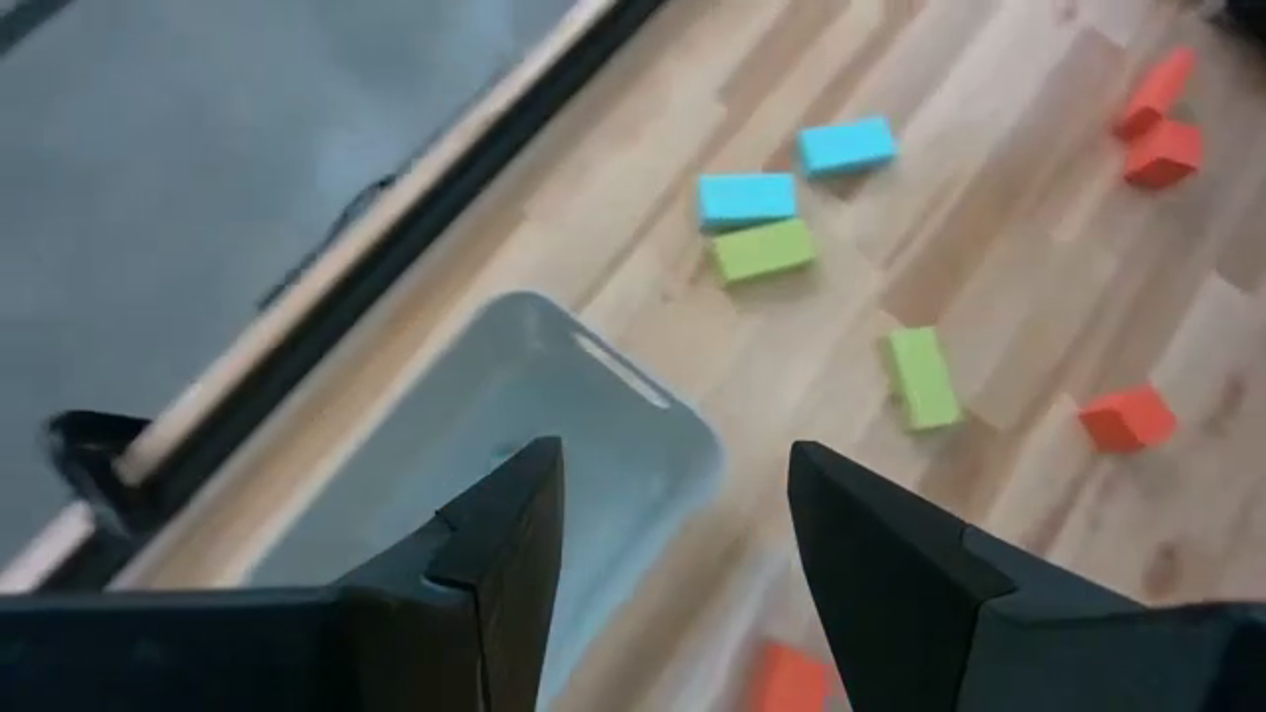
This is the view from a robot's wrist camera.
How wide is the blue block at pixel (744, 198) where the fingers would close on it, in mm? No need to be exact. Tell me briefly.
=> 34 mm
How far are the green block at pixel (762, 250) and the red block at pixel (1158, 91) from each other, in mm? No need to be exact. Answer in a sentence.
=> The distance is about 302 mm.
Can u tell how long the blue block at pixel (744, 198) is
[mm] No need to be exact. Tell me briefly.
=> Probably 62 mm.
